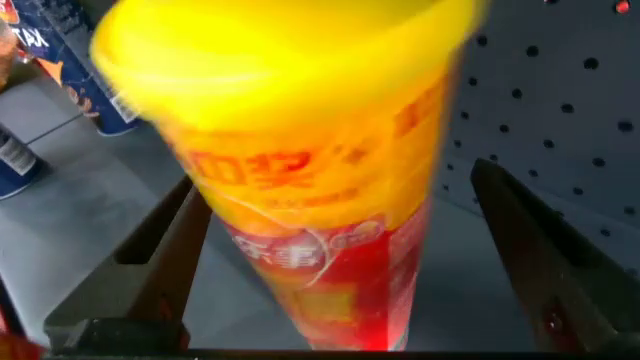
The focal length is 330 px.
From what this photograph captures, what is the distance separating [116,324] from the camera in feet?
0.204

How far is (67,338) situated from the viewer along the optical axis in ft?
0.202

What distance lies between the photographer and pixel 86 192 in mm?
334

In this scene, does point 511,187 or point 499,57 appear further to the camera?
point 499,57

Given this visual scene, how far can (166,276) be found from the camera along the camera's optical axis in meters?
0.080

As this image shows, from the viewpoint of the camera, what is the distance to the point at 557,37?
155mm

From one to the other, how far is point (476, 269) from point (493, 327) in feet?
0.130

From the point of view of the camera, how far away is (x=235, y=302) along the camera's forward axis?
0.778 ft

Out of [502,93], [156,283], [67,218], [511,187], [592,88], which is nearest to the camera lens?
[156,283]

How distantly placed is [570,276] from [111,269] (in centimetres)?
10.2

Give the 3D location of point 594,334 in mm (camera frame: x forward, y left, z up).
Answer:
(66, -55, -31)

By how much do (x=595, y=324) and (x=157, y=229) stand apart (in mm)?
101

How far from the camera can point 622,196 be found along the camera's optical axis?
0.594 ft

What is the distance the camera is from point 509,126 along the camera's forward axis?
0.200 metres

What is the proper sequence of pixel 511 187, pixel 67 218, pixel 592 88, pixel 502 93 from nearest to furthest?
pixel 511 187, pixel 592 88, pixel 502 93, pixel 67 218

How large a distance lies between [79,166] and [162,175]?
10.9cm

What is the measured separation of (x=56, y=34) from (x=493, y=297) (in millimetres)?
421

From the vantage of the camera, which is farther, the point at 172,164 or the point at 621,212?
the point at 172,164

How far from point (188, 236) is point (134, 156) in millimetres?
322

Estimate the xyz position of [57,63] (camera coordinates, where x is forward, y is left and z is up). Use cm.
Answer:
(31.9, 25.5, 11.5)

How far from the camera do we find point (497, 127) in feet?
0.676

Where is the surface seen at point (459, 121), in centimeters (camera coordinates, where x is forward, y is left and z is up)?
(22.3, -9.5, 4.0)
